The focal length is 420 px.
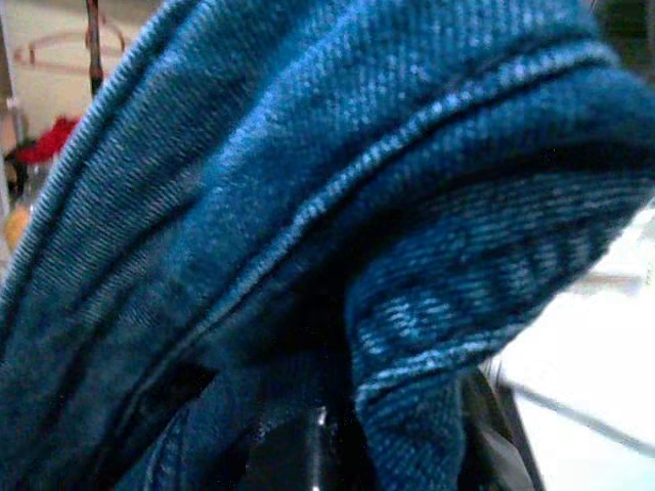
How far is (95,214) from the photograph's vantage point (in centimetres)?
7.1

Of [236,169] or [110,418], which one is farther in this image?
[110,418]

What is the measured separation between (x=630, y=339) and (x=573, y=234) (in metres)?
0.321

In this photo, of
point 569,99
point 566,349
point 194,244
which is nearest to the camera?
point 569,99

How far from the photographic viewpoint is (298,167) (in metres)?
0.060

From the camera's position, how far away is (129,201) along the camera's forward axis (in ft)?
0.233

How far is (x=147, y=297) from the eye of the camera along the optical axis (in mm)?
82

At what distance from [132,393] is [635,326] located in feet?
1.154

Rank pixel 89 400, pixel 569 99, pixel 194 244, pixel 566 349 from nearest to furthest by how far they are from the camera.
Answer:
pixel 569 99, pixel 194 244, pixel 89 400, pixel 566 349

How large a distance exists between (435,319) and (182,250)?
4.6cm

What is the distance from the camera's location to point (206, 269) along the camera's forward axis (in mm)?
73

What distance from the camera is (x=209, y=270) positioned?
0.073 metres

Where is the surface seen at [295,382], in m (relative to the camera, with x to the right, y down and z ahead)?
(-0.005, 0.026, 0.077)

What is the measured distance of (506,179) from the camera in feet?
0.177

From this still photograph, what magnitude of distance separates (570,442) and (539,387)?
0.035 m

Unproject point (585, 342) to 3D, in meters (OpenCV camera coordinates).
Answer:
(0.190, 0.072, 0.297)

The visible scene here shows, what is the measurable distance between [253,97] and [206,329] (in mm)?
45

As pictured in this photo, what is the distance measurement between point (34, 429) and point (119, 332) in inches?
1.35

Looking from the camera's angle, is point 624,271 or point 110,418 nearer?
point 110,418

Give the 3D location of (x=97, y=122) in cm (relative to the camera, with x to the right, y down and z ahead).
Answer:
(-3.6, -1.9, 6.6)

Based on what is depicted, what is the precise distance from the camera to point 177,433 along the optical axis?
0.318 ft

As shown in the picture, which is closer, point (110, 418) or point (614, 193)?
point (614, 193)

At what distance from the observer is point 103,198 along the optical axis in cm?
7.0
